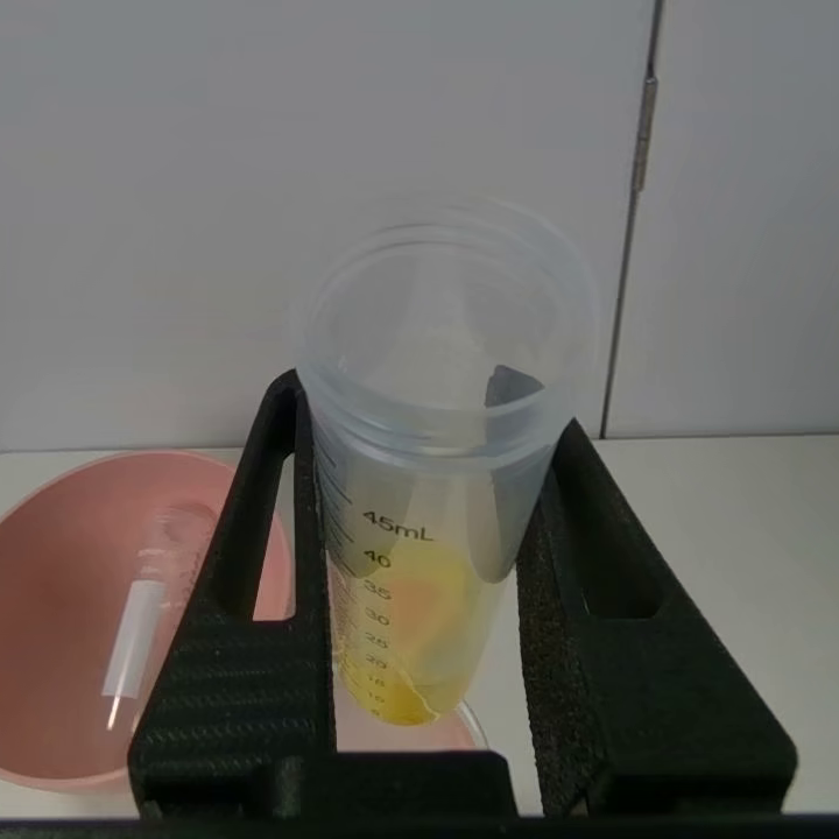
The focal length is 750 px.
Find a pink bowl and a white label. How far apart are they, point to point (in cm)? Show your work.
Pink bowl: at (33, 604), depth ≈ 35.1 cm
White label: at (147, 592), depth ≈ 33.0 cm
Gap across the image ≈ 6.0 cm
Depth gap = 35.1 - 33.0 = 2.1 cm
Distance = sqrt(gap across the image^2 + depth gap^2) = sqrt(6.0^2 + 2.1^2) = 6.4 cm
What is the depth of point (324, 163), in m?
0.305
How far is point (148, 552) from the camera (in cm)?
34.3
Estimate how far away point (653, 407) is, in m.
0.392
